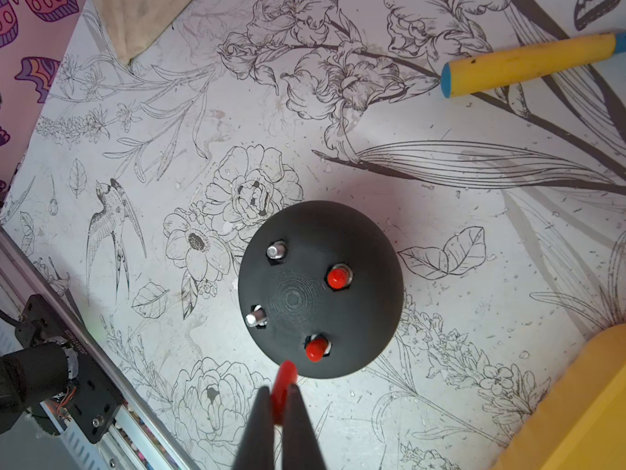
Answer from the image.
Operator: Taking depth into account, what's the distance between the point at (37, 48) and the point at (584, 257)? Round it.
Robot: 69 cm
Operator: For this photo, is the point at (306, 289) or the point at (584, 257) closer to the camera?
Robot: the point at (306, 289)
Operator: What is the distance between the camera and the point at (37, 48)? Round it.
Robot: 41 cm
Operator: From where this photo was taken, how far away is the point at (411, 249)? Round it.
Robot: 28 cm
